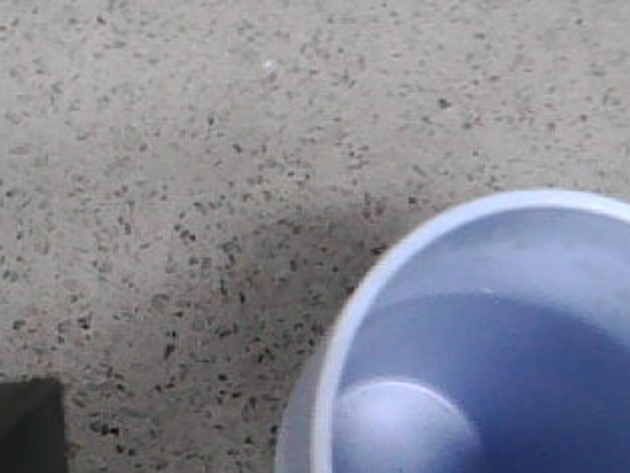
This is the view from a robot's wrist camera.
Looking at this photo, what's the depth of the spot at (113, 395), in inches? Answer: 9
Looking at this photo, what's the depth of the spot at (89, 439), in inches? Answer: 9
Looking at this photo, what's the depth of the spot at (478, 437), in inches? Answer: 10
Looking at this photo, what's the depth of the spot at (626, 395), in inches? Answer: 7
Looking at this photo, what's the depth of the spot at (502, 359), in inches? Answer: 8
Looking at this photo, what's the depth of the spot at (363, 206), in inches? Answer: 10
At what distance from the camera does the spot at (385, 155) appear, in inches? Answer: 10
